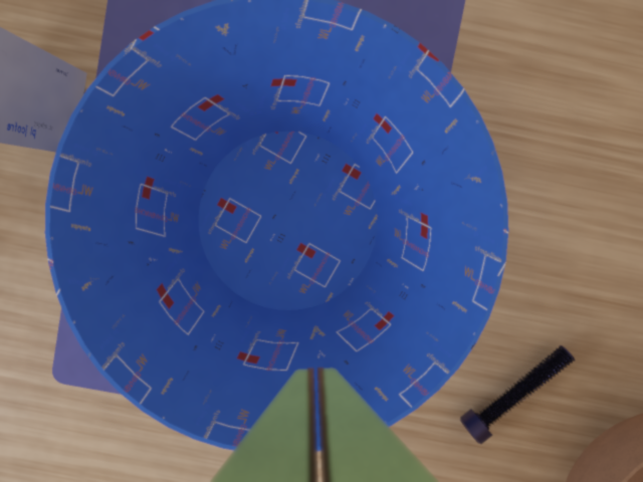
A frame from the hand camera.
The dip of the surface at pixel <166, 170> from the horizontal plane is 63 degrees.
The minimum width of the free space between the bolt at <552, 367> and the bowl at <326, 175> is 114 mm.
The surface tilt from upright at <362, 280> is 29 degrees.
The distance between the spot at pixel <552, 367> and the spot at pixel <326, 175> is 224 mm.
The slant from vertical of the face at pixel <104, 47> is 87 degrees.
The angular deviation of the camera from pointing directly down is 5 degrees.
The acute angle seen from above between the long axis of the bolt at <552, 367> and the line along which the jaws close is 38 degrees.
